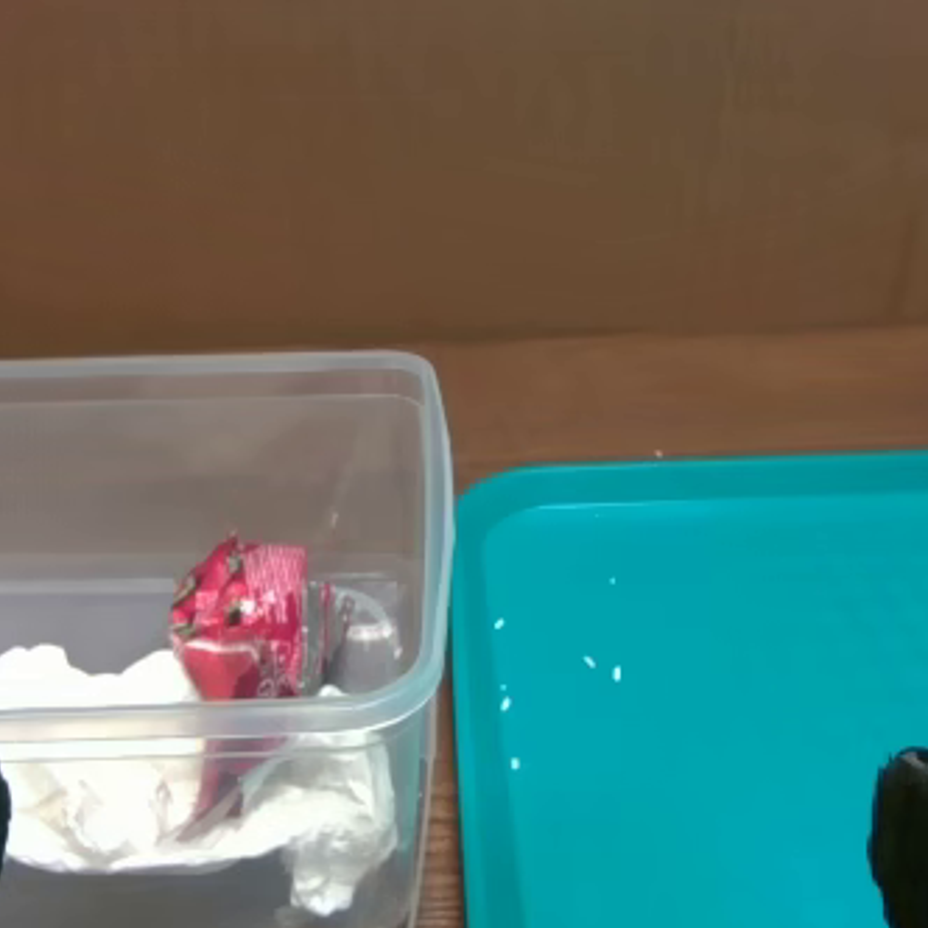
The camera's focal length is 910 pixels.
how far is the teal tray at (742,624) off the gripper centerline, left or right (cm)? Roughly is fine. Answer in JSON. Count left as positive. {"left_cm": -12}
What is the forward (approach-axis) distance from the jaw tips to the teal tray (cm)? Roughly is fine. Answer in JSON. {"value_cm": 22}
